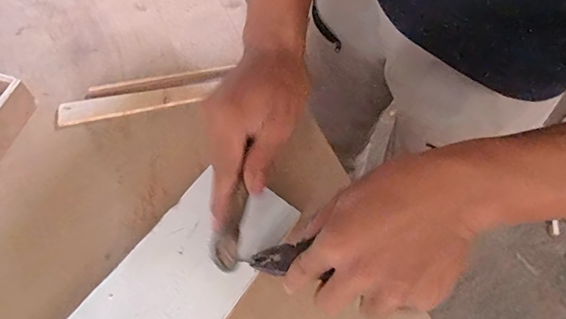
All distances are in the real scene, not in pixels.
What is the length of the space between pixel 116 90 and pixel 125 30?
10.0 cm

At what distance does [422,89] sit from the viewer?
0.498 meters

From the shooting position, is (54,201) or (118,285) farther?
(54,201)

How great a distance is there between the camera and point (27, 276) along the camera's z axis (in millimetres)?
366

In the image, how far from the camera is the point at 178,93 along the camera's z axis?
0.460 metres

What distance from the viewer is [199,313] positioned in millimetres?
345

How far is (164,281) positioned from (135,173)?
0.400ft

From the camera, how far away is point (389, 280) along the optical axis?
0.856ft

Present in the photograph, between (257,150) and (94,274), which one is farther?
(94,274)

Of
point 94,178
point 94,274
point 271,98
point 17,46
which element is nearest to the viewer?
point 271,98

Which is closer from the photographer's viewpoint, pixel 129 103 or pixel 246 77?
pixel 246 77

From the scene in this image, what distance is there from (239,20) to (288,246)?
1.047ft

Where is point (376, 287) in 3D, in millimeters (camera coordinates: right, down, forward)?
(59, 80, 263)

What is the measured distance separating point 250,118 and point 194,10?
282mm

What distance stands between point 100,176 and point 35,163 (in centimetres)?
7.1

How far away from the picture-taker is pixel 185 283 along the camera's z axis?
1.166ft

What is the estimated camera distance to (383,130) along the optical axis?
1.744ft

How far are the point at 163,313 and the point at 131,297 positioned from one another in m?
0.030

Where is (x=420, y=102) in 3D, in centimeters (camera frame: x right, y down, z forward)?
(16.8, -7.1, 50.3)

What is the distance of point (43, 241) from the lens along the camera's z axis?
0.383m

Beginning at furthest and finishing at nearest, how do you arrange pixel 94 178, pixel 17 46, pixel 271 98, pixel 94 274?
pixel 17 46
pixel 94 178
pixel 94 274
pixel 271 98

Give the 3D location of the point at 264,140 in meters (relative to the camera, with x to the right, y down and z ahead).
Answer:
(-0.016, -0.016, 0.334)

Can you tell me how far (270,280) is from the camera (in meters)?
0.385
